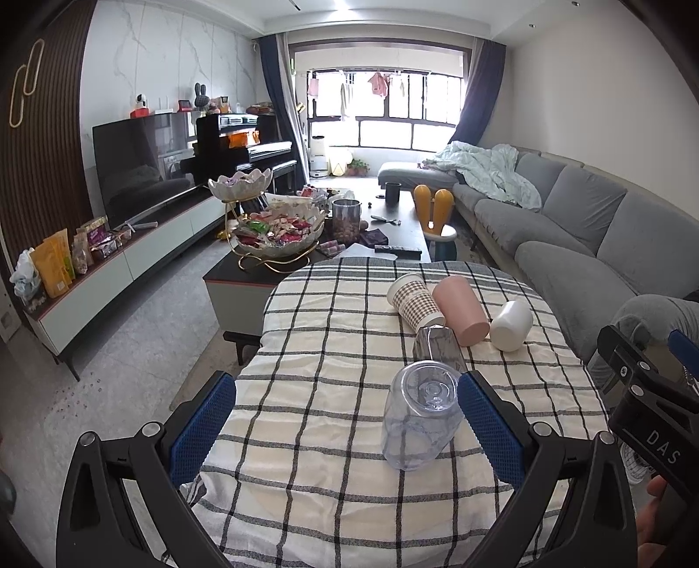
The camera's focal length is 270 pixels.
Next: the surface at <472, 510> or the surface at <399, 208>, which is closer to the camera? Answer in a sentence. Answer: Between the surface at <399, 208> and the surface at <472, 510>, the nearer to the camera turns out to be the surface at <472, 510>.
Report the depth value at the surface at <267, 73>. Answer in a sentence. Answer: Relative to the camera, the surface at <267, 73> sits at a depth of 2.44 m.
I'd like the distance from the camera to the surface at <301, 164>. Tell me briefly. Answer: The surface at <301, 164> sits 3.08 m from the camera.
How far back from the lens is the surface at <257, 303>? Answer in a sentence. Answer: The estimated depth of the surface at <257, 303> from the camera is 0.76 m.
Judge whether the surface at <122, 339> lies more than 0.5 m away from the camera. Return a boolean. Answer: true
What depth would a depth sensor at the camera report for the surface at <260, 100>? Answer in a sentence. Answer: From the lens, the surface at <260, 100> is about 2.78 m away.
